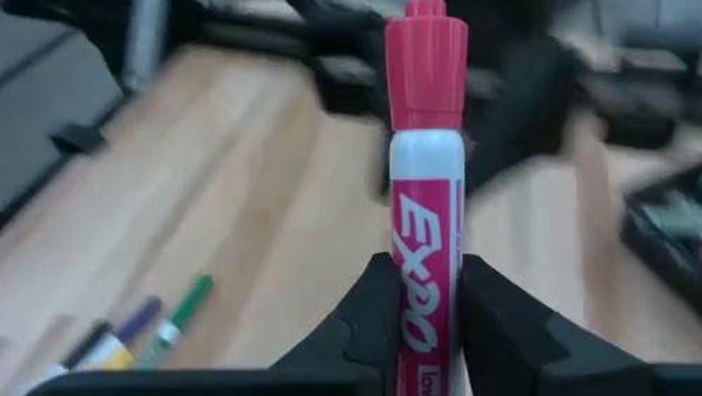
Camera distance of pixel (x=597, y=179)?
45.1 centimeters
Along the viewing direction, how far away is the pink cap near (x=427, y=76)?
9.0 centimeters
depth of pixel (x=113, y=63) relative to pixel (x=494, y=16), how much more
40.5 centimeters
